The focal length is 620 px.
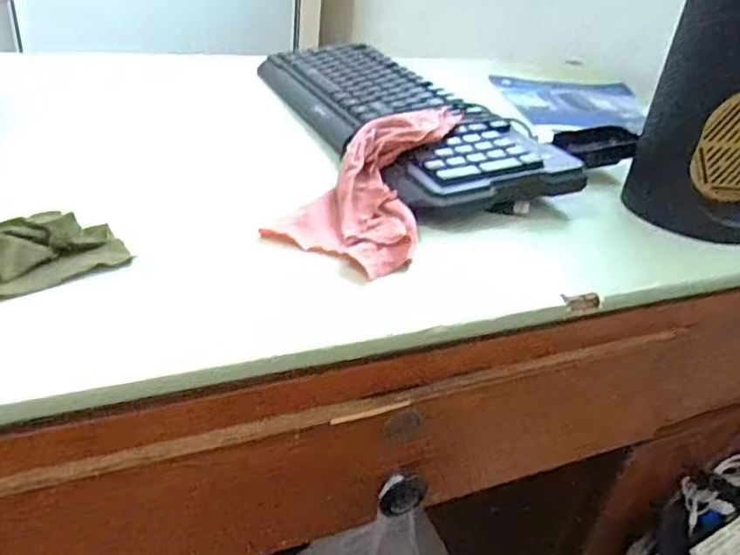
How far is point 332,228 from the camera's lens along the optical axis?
44.5 centimetres

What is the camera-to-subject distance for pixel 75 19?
162.9cm

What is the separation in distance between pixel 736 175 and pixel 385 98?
323mm

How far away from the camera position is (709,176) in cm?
49.0

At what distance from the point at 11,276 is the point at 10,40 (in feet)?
4.846

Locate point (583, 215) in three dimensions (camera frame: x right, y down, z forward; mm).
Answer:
(176, -52, 515)

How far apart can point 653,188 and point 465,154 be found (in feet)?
0.537

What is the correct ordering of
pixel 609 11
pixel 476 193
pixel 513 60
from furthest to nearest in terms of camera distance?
pixel 513 60 → pixel 609 11 → pixel 476 193

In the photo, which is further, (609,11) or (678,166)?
(609,11)

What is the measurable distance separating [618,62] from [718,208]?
2.322 feet

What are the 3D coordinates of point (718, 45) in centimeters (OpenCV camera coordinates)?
(25.4, -16.9, 45.4)

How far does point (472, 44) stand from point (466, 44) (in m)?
0.018

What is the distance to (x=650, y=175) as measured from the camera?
52.6 centimetres

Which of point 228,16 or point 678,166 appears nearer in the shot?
point 678,166

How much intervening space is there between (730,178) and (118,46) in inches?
64.99

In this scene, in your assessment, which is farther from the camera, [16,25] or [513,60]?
[16,25]

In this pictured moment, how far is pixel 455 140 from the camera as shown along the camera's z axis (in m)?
0.532

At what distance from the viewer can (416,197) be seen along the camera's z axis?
46.1 centimetres

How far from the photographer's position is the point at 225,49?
180.6 centimetres

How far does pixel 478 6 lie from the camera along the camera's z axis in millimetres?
1363

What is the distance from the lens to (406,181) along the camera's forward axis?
0.482 meters

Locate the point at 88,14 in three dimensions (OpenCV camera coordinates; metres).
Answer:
(-0.744, -0.695, 1.649)

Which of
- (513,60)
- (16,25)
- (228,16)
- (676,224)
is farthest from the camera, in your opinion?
(228,16)
